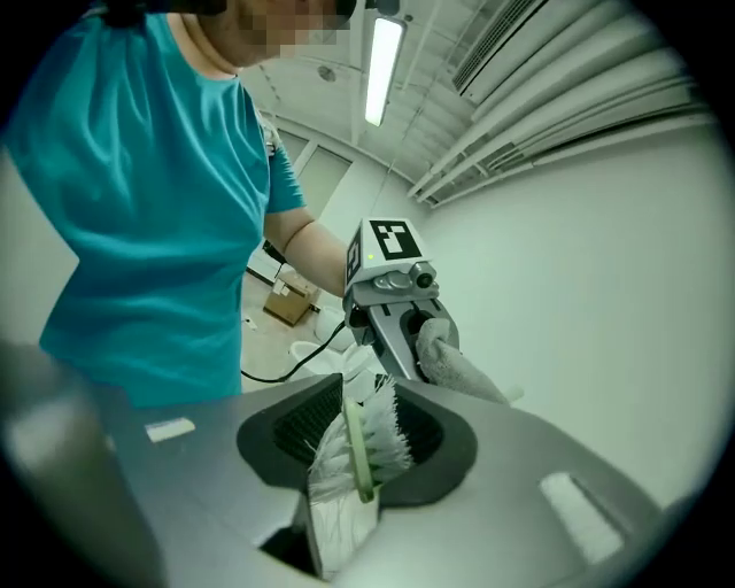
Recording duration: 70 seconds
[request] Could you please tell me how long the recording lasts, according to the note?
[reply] The recording lasts 70 seconds.
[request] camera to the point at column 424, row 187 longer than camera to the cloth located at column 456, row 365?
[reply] yes
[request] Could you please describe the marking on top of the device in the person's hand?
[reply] A black-and-white square marker pattern
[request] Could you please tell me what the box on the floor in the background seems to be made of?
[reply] The box seems to be made of cardboard.
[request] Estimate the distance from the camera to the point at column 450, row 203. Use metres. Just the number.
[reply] 2.10
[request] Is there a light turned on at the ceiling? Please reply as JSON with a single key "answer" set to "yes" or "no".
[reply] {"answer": "yes"}
